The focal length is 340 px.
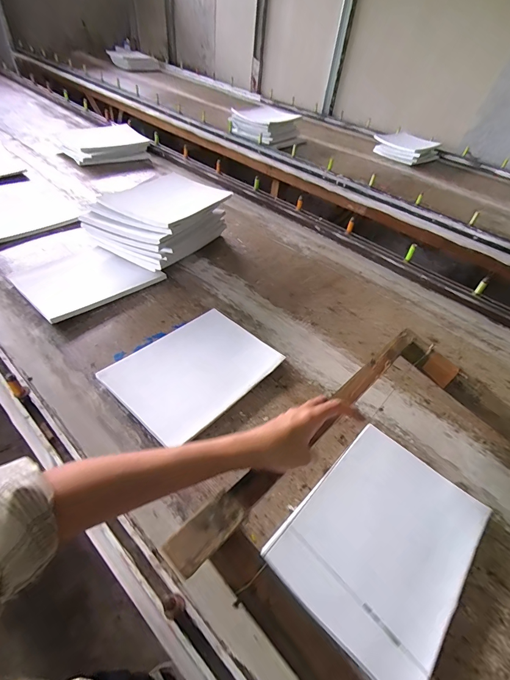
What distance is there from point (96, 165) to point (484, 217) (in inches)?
60.21

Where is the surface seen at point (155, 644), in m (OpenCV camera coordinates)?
(-0.290, 0.890, 1.003)

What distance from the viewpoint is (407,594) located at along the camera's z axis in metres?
0.410

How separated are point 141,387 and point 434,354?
1.679 feet

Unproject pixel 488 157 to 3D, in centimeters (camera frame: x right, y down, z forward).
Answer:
(131.0, -102.6, 192.2)

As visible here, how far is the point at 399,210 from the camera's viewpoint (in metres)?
1.246

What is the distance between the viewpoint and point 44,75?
2.092 meters

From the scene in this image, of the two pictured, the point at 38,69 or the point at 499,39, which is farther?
the point at 38,69

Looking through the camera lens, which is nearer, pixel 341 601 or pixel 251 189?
pixel 341 601

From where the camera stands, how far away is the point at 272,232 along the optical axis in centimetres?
106.1

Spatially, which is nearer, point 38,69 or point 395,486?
point 395,486

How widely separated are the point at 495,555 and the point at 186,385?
1.664 ft

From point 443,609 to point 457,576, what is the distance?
0.046 m

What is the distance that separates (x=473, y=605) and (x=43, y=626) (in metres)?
1.181

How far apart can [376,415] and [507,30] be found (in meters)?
2.408

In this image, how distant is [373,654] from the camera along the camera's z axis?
366 mm

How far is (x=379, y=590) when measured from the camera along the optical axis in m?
0.410

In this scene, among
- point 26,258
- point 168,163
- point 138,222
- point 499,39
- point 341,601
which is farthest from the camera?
point 499,39

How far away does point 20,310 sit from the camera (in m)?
0.705

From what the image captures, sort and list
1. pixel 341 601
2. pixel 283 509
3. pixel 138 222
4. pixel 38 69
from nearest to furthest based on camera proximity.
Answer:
1. pixel 341 601
2. pixel 283 509
3. pixel 138 222
4. pixel 38 69

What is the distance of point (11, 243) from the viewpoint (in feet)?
2.738

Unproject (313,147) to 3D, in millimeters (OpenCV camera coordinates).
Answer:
(311, -1015, 1807)

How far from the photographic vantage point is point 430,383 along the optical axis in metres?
0.673
